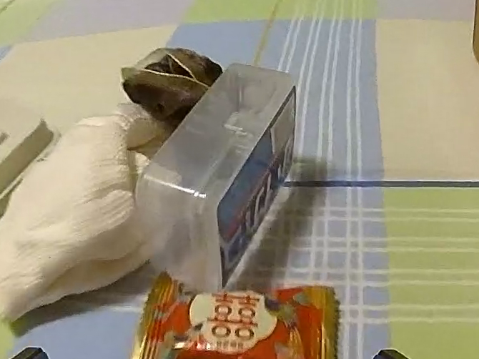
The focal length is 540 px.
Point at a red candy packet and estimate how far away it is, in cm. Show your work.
Location: (280, 337)
Edge pixels: (140, 324), (336, 340)
Apparent size = √((336 - 140)² + (340 - 324)²) = 197 px
True size ≈ 6.8 cm
Distance from the camera = focal length · true size / apparent size = 540 · 6.8 / 197 = 18.6 cm
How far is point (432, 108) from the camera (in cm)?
26.8
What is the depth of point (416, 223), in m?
0.215
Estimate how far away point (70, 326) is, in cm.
20.6
